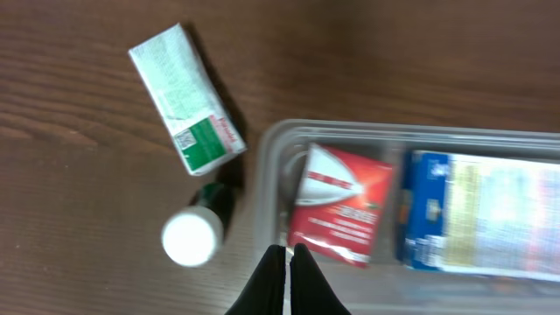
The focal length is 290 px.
1. To get to the white-and-green packet, what vertical direction in the photo does the container at (386, 289) need to move in?
[a] down
[b] up
b
2. Taking the bottle as the reference point, is the container at (386, 289) to the right or to the left in the picture?
[a] left
[b] right
b
3. Does the white-and-green packet measure wider than 20 millimeters?
[a] Yes
[b] No
a
4. Hey, in this wrist-cam shot, is the bottle down or up from the container at (386, 289)?
[a] up
[b] down
a
5. When the container at (386, 289) is moved over to the bottle, does it end up farther from the camera or closer to it?
[a] closer
[b] farther
a
